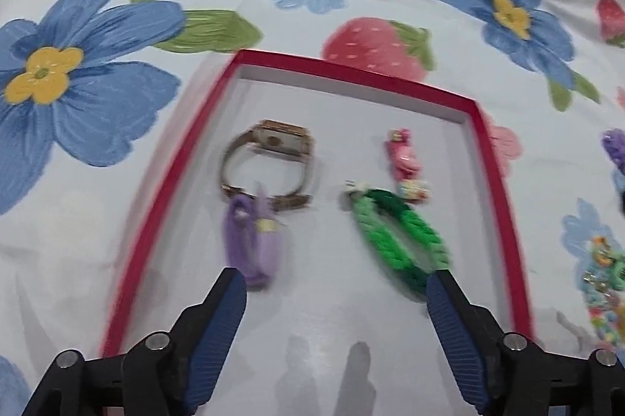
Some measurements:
Q1. How long is the purple scrunchie at pixel (253, 247), as best you can tell?
A1. 5.0 centimeters, roughly.

